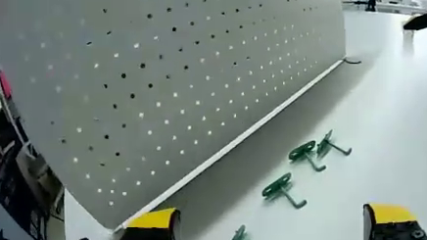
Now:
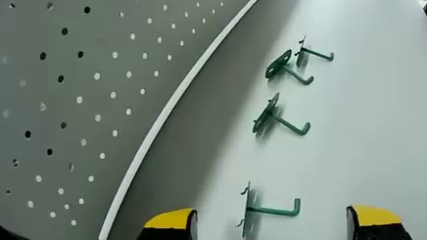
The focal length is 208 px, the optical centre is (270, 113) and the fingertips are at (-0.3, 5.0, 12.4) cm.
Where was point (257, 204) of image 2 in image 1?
out of view
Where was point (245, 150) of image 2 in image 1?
[250, 208]
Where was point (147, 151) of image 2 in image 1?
[180, 187]
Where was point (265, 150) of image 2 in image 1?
[266, 212]
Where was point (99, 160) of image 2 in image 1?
[149, 174]
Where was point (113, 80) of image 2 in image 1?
[169, 111]
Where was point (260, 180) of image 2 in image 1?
[253, 229]
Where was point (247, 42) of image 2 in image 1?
[281, 131]
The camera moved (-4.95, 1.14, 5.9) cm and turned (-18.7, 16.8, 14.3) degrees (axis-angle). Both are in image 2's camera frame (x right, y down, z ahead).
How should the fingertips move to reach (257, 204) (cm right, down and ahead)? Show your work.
In image 1: out of view, so can't triangulate
Depth by eye ≈ 15.7 cm
Right of the camera ≈ -1.1 cm
Down from the camera ≈ 7.4 cm
From the fingertips = (right, down, depth) - fingertips = (-1.1, 7.4, 15.7) - (-0.3, 5.0, 12.4) = (-0.8, 2.4, 3.3) cm
Between the fingers? no
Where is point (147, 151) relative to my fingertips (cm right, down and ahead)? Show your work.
In image 1: (180, 187)
Lens distortion: too large to triangulate
Depth by eye ≈ 19.8 cm
Right of the camera ≈ -13.6 cm
Down from the camera ≈ 4.2 cm
From the fingertips = (right, down, depth) - fingertips = (-13.6, 4.2, 19.8) - (-0.3, 5.0, 12.4) = (-13.3, -0.8, 7.4) cm
Between the fingers? no
